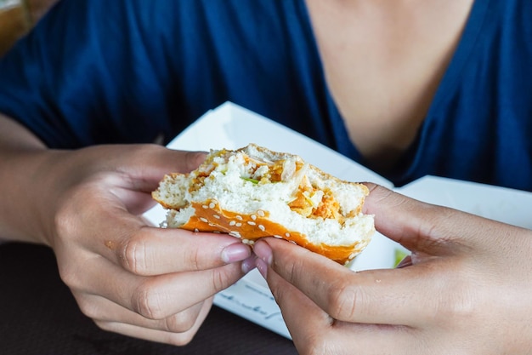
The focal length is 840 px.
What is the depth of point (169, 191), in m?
0.388
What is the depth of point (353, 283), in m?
0.341
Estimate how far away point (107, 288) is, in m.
0.410
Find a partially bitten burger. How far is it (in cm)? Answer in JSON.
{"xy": [269, 202], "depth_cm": 35.9}
